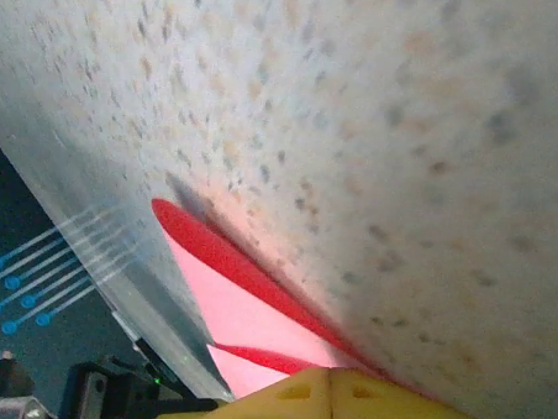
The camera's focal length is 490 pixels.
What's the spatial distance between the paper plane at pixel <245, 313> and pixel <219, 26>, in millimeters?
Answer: approximately 66 mm
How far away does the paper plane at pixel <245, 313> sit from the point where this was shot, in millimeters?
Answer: approximately 109 mm
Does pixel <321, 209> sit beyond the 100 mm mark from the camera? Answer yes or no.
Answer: no
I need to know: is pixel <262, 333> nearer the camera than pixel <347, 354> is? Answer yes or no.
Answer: no
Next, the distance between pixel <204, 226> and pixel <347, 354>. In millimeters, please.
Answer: approximately 41 mm
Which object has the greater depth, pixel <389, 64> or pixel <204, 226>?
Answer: pixel <204, 226>
